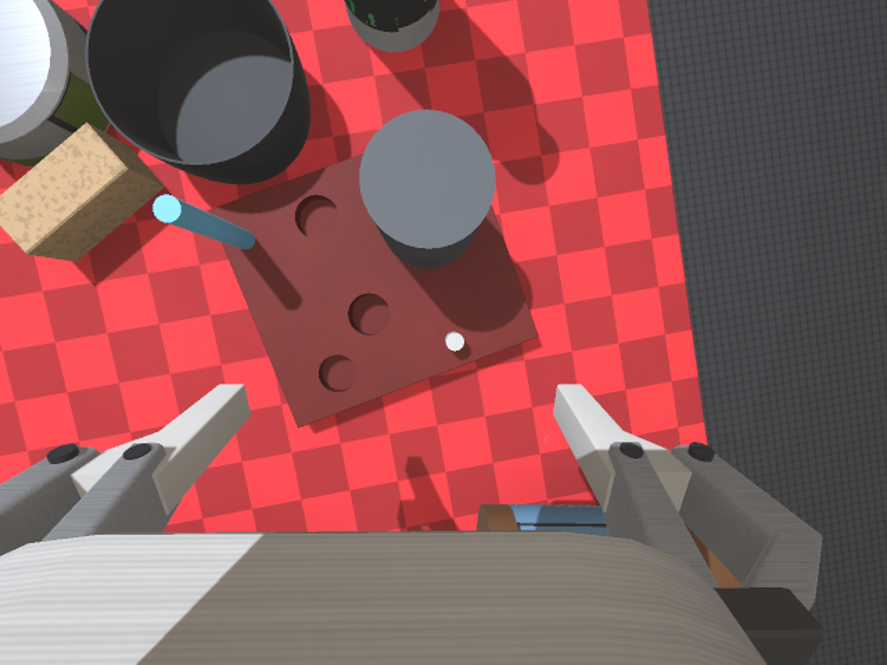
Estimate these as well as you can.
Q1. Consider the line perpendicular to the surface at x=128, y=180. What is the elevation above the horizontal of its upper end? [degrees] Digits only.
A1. 0

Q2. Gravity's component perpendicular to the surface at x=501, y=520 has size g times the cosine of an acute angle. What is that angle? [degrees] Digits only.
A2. 76

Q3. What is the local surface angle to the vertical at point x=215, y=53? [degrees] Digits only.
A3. 90

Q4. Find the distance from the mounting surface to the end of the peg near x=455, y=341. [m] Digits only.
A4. 0.011

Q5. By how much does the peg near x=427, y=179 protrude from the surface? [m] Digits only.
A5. 0.063

